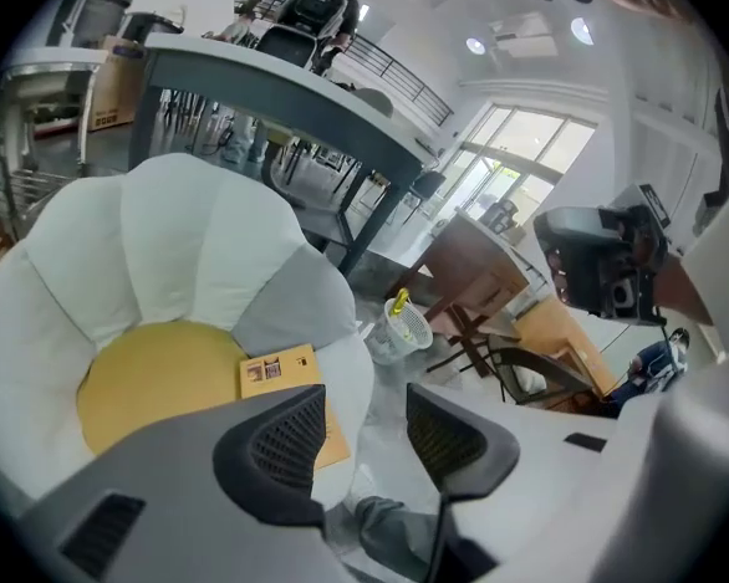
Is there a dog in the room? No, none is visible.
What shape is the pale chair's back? It is scalloped, like a shell or flower petals.
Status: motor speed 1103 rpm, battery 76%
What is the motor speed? The motor speed is 1103 rpm.
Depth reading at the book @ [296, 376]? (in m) 0.42
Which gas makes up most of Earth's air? Nitrogen
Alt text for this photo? A gripper's fisheye view of a white petal-shaped chair with a yellow seat in a bright room with desks and tall windows.
